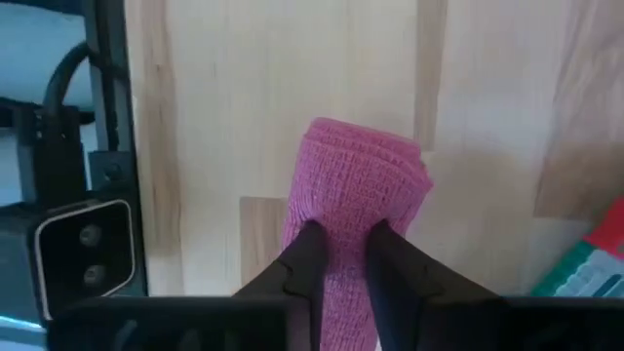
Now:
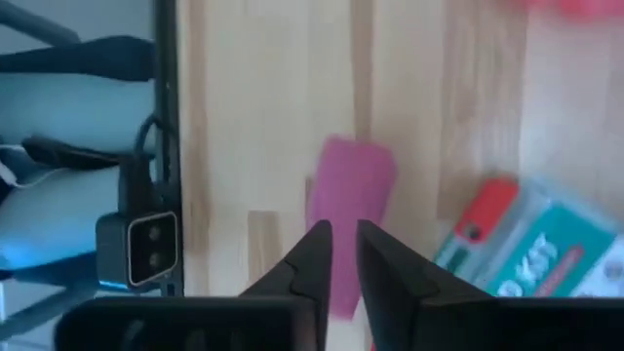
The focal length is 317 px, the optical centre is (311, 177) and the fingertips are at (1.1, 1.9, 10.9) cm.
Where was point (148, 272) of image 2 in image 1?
[80, 294]
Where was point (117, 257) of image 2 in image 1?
[21, 281]
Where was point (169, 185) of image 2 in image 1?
[117, 157]
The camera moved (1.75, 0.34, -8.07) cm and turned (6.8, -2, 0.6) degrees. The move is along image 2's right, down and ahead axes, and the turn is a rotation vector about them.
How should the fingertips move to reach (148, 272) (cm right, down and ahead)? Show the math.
In image 1: (80, 294)
Lens distortion: small
Corrected for the turn = (80, 294) rotated by (-6.8, 2, -0.6) degrees = (86, 338)
Disparity in y = 338 - 272 = 66 px
Pixels from centre = 338 - 177 = 161 px
Depth = (focal length * move down - pixels from centre * move ahead) / disparity = (317 * 0.34 - 161 * (-8.07)) / 66 = (107.78 - (-1299.27)) / 66 = 1407.05 / 66 = 21.3 cm
Right of the camera = (x - centre x) * depth / focal length = (148 - 311) * 21.3 / 317 = -11.0 cm
Down from the camera = (y - centre y) * depth / focal length = (272 - 177) * 21.3 / 317 = 6.4 cm
From the fingertips = (right, down, depth) - fingertips = (-11.0, 6.4, 21.3) - (1.1, 1.9, 10.9) = (-12.1, 4.5, 10.4) cm
If I closed now, would that point be between the fingertips? no
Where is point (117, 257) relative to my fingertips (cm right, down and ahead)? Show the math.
In image 1: (21, 281)
Lens distortion: small
Corrected for the turn = (21, 281) rotated by (-6.8, 2, -0.6) degrees = (29, 324)
Disparity in x = 29 - 117 = -88 px
Pixels from centre = 29 - 311 = -282 px
Depth = (focal length * move right - pixels from centre * move ahead) / disparity = (317 * 1.75 - (-282) * (-8.07)) / (-88) = (554.75 - 2275.74) / (-88) = -1720.99 / (-88) = 19.6 cm
Right of the camera: about -12.2 cm
Down from the camera: about 5.0 cm
From the fingertips = (right, down, depth) - fingertips = (-12.2, 5.0, 19.6) - (1.1, 1.9, 10.9) = (-13.3, 3.1, 8.7) cm
If I closed now, would that point be between the fingertips? no
